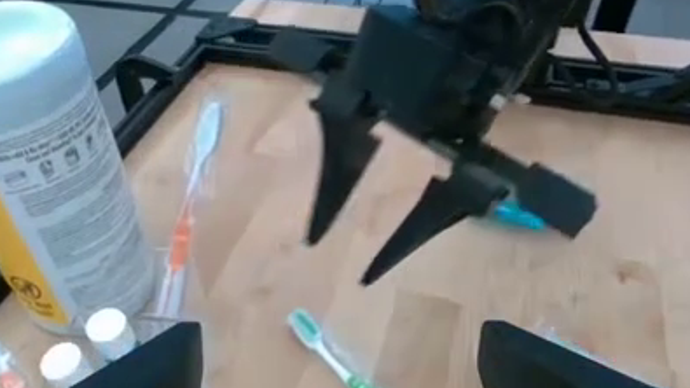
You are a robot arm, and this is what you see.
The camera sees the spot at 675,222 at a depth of 19.5 inches.
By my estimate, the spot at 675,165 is 21.6 inches from the camera.
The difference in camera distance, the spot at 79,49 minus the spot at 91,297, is -2.6 inches.
